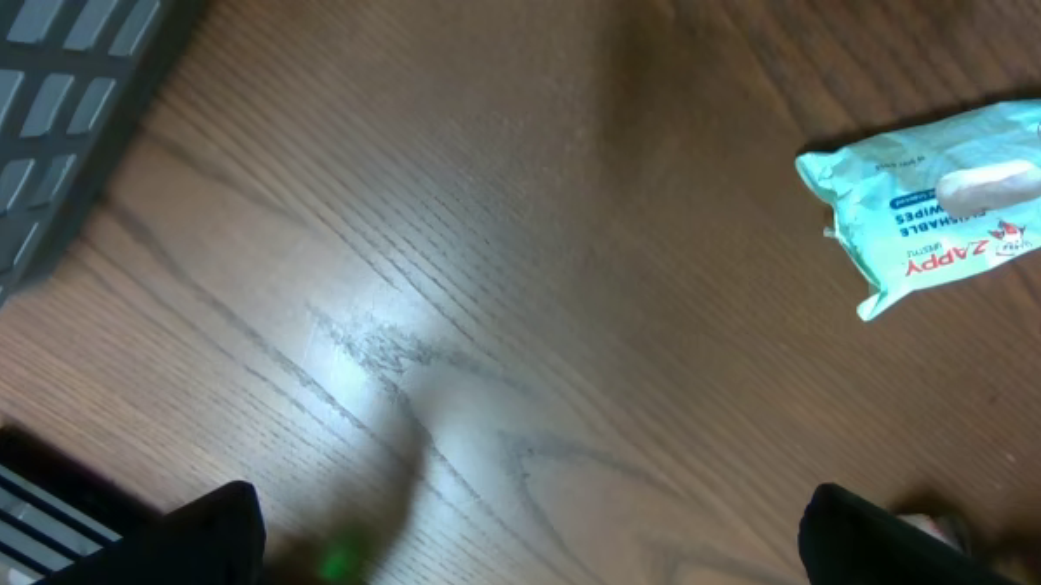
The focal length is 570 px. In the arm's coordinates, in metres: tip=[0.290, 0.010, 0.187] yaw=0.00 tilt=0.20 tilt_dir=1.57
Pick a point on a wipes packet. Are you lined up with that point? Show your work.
Wipes packet: pixel (1007, 147)
Going straight down, the gripper lands at: (528, 282)
Offset right in the image: about 0.205 m
Offset up in the image: about 0.068 m
Image right, in the arm's axes = (cos(yaw), sin(yaw)) = (cos(0.00), sin(0.00)) = (1.000, 0.000)
Image up, in the arm's axes = (-sin(yaw), cos(yaw)) = (0.000, 1.000)
Move = offset right * image right + offset up * image up = 0.205 * (1.000, 0.000) + 0.068 * (0.000, 1.000) = (0.205, 0.068) m
New position = tip + move = (0.290, 0.010) + (0.205, 0.068) = (0.495, 0.078) m
Distance to move = sqrt(0.205^2 + 0.068^2) = 0.216 m
Lined up (within 0.02 m)? 0.216 >= 0.02, so no
